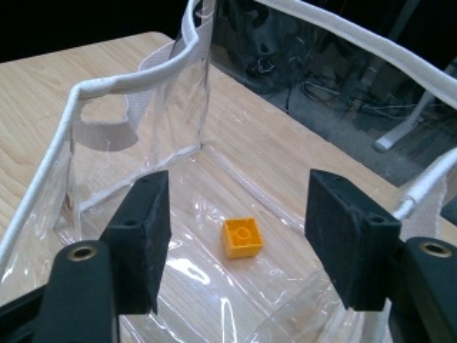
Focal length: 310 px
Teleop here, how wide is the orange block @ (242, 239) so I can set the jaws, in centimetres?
3.6 cm
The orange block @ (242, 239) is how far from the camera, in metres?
0.290 m
